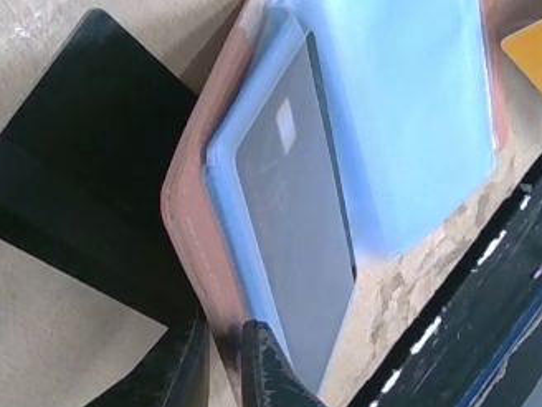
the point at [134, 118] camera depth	16.7 centimeters
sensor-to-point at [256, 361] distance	11.1 centimeters
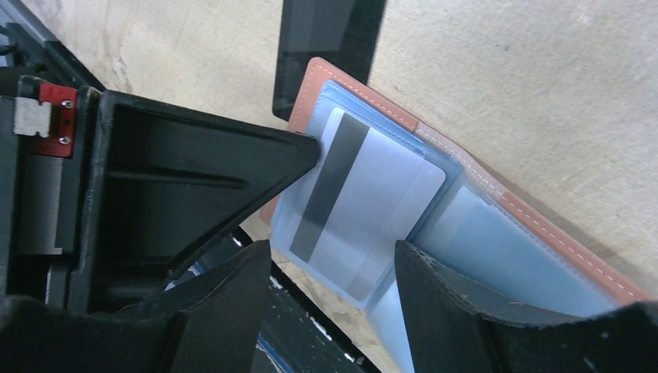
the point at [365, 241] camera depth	15.8 centimeters
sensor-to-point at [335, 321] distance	20.4 centimeters
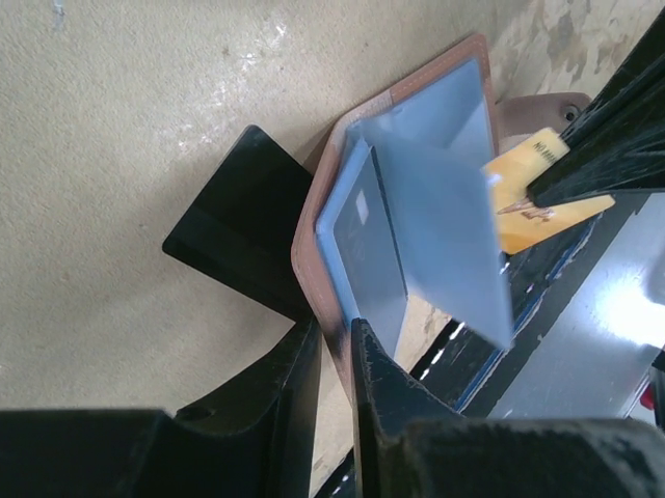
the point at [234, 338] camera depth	18.5 centimeters
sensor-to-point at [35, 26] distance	11.4 centimeters
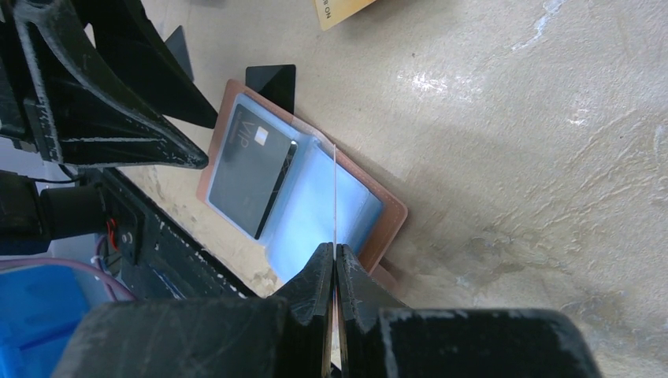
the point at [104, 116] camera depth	18.7 centimeters
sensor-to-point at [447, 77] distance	16.7 centimeters
